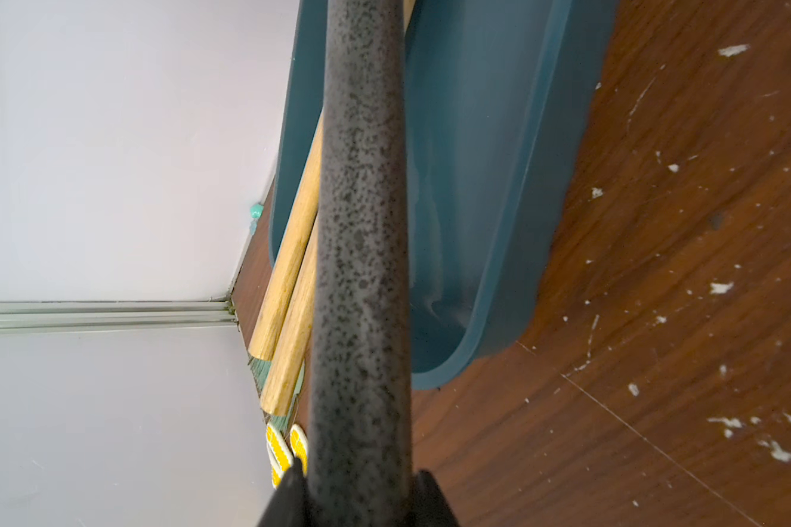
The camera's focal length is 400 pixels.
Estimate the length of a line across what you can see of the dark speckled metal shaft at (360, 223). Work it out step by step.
True size: about 1.9 cm
Opposite edges: (320, 223), (406, 223)
Apparent size = 406 - 320 = 86 px
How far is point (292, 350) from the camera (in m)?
0.29
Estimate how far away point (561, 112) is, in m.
0.17
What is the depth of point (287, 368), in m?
0.29
